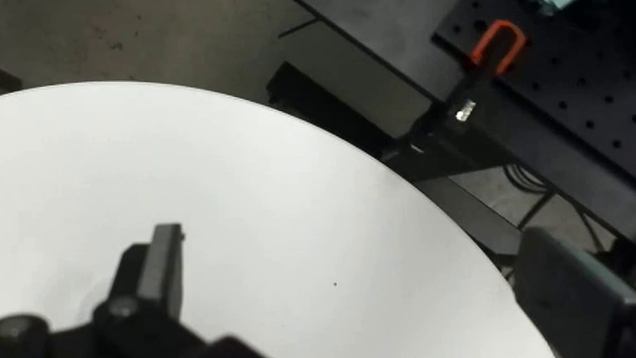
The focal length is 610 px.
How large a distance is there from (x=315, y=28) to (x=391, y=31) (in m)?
0.90

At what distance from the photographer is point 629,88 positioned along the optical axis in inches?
21.06

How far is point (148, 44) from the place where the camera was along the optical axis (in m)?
1.37

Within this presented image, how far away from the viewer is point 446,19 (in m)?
0.53

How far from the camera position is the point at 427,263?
1.959 ft

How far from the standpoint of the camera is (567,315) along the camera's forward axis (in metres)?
0.15

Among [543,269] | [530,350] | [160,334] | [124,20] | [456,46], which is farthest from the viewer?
[124,20]

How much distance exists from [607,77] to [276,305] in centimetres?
34.1

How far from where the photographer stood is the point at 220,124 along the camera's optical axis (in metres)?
0.59

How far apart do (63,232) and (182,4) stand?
93.4 cm

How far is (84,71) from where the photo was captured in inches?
53.47

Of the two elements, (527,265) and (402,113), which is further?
(402,113)

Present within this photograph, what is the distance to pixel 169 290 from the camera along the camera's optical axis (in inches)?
4.82

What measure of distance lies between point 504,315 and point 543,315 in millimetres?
471

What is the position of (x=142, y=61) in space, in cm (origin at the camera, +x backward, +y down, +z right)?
(-137.0, -27.2, -40.4)

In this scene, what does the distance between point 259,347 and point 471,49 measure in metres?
0.33

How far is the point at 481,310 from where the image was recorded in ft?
1.97

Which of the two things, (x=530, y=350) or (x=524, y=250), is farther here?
(x=530, y=350)

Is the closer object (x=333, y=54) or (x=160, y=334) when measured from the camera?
(x=160, y=334)

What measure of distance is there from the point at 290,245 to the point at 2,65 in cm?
108.3

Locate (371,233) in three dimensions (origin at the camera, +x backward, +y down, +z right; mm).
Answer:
(-593, 51, 48)

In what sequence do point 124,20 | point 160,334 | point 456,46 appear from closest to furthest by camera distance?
point 160,334
point 456,46
point 124,20

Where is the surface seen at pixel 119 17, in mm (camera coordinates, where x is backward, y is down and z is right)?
(-1368, -374, -458)
